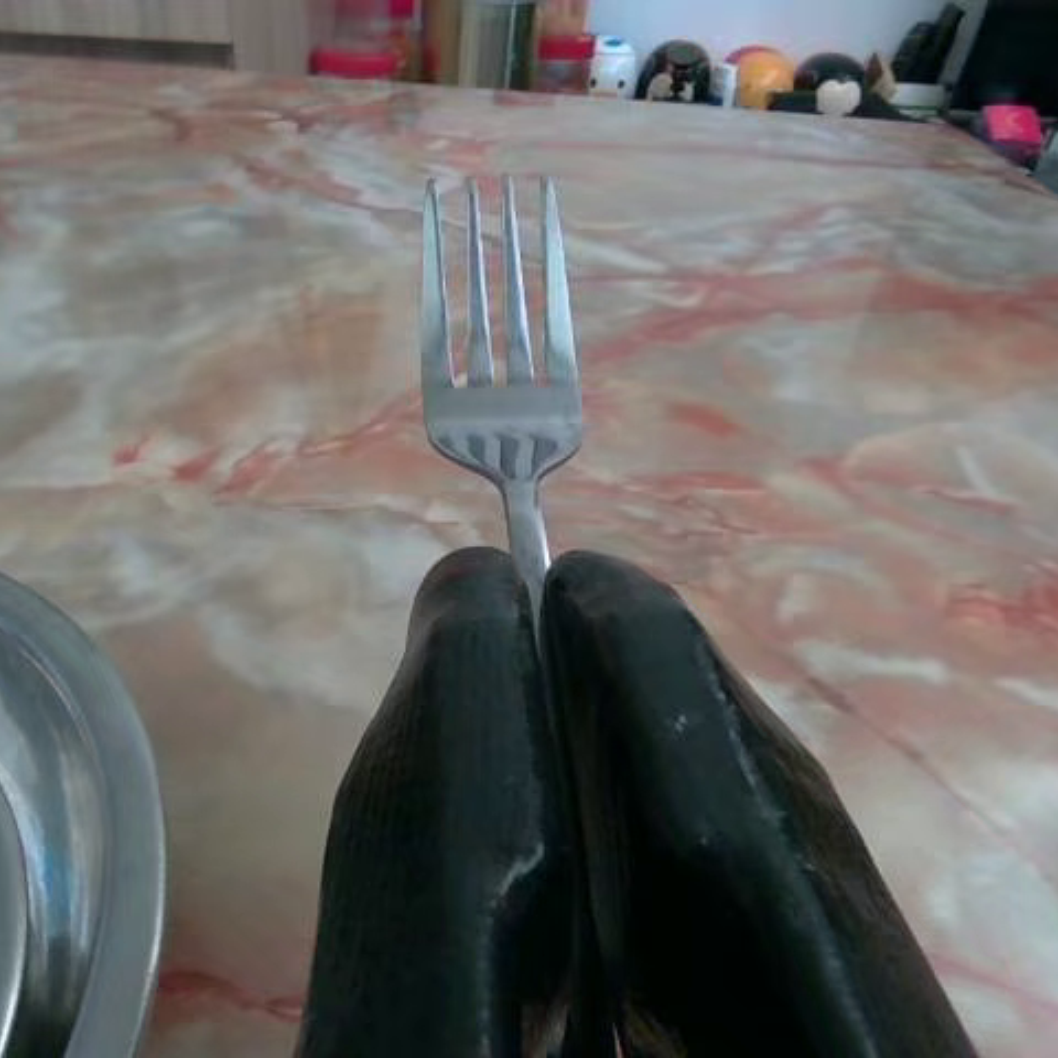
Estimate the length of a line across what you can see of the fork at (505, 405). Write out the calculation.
Actual size ≈ 2.3 cm
Endpoints: (426, 410), (580, 402)
Size in the image = √((580 - 426)² + (410 - 402)²) = 154 px
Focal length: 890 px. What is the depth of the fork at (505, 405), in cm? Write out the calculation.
Depth = focal length × actual size / size in the image = 890 × 2.3 / 154 = 13.3 cm
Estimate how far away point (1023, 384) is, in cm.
34.3
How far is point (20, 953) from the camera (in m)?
0.113
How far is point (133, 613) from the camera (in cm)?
22.3
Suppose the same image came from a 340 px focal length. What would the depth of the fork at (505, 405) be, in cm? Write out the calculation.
Depth = focal length × actual size / size in the image = 340 × 2.3 / 154 = 5.1 cm
